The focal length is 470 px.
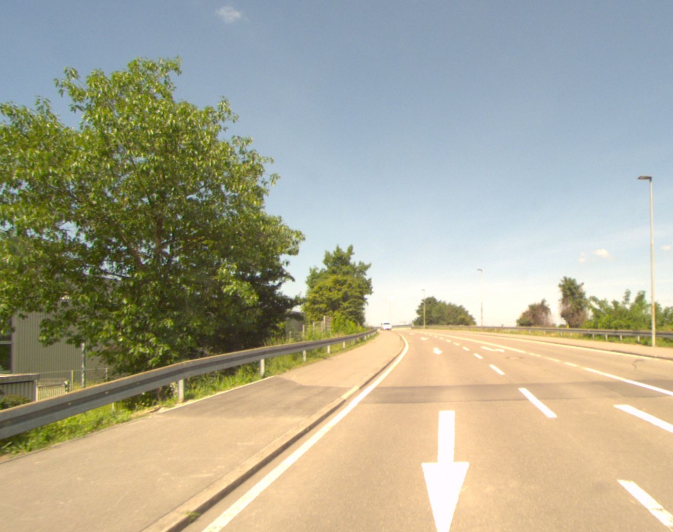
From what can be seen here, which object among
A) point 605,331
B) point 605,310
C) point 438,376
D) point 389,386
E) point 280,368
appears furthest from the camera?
point 605,310

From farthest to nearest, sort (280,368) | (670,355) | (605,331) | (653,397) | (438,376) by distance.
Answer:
(605,331) > (670,355) > (280,368) > (438,376) > (653,397)

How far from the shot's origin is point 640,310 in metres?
23.3

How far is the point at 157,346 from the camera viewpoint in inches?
595

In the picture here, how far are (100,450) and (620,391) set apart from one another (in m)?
9.43

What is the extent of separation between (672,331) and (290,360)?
17.4 m

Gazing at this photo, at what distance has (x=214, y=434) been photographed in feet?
23.1

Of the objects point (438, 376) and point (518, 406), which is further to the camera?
point (438, 376)

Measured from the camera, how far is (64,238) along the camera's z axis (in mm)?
15786

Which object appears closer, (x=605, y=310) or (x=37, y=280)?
(x=37, y=280)

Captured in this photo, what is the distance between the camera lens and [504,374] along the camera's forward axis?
13.2 metres

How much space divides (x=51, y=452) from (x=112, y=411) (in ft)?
2.96

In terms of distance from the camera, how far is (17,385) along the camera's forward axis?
903 inches

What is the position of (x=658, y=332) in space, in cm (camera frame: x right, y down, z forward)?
(1707, 334, 2170)

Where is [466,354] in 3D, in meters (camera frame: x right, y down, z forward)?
(6.39, 4.24, 21.82)

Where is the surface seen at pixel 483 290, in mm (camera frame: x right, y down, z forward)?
(19046, 2923, 58075)

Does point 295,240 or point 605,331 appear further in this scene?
point 605,331

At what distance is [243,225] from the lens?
63.0 ft

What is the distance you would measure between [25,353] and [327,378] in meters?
29.4

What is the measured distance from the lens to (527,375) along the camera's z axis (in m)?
12.6

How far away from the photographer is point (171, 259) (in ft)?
59.6

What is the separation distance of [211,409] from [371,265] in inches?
1920

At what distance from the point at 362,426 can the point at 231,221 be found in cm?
1182
